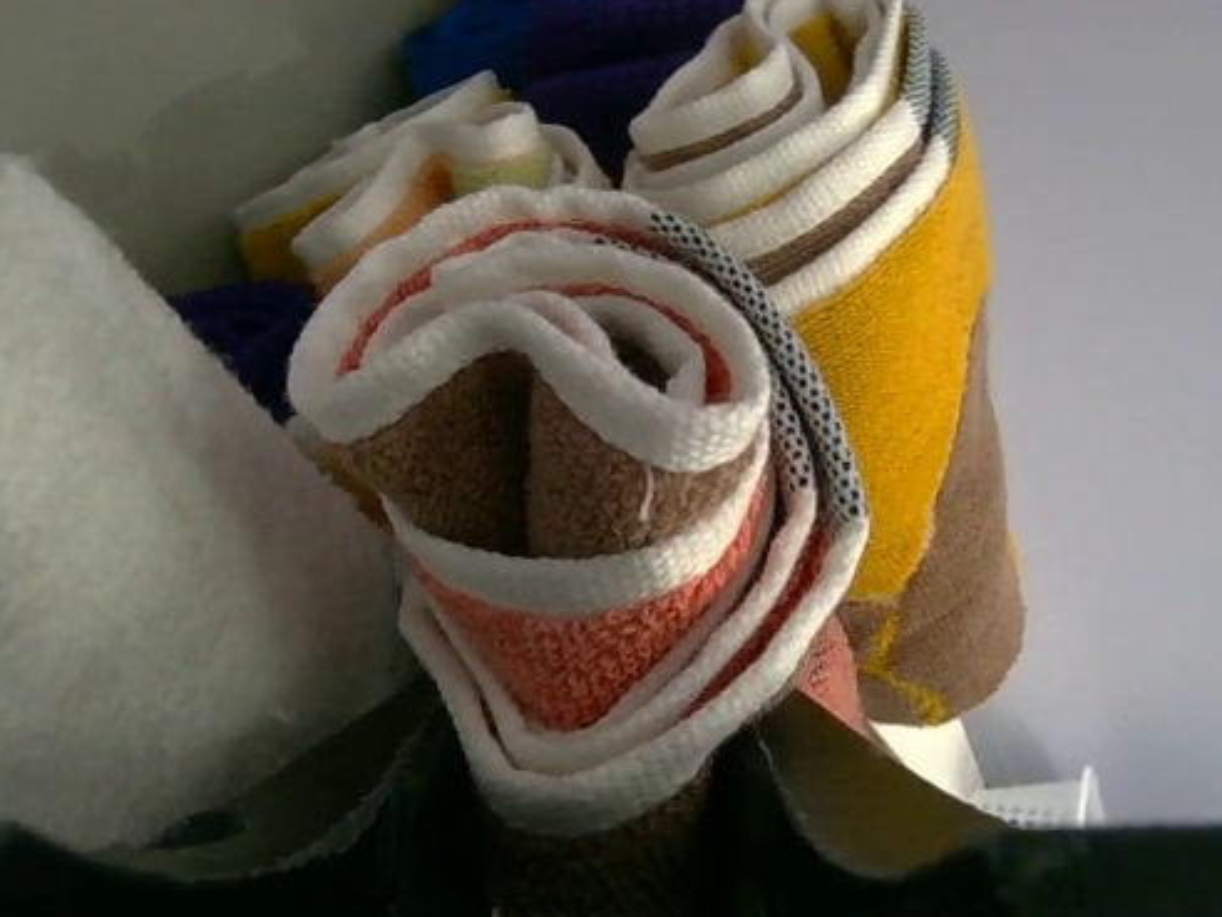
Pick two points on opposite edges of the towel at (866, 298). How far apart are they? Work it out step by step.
Real span ≈ 14.3 cm
Edges: (737, 18), (1021, 634)
Span in pixels = √((1021 − 737)² + (634 − 18)²) = 678 px
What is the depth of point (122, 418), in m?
0.089
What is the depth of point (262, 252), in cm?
20.8
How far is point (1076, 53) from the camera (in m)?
0.365
